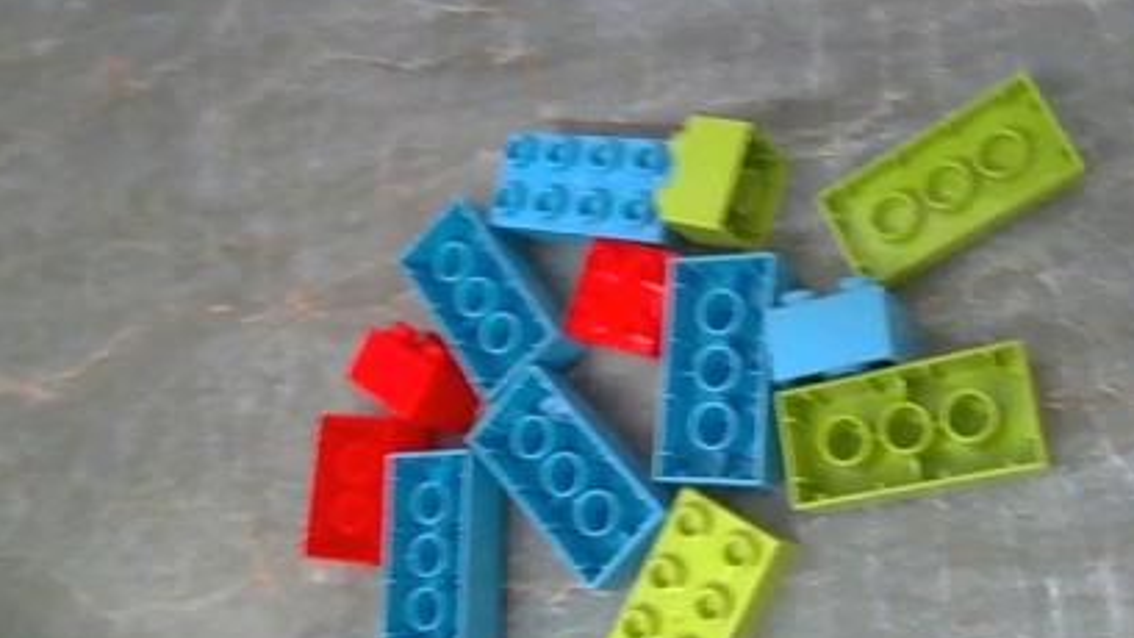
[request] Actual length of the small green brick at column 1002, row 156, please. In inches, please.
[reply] 2.6
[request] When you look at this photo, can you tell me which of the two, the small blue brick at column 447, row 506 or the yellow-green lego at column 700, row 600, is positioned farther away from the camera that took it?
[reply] small blue brick
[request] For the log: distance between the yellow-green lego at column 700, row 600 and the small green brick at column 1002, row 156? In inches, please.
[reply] 5.6
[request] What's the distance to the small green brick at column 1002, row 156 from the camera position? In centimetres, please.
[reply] 28.8
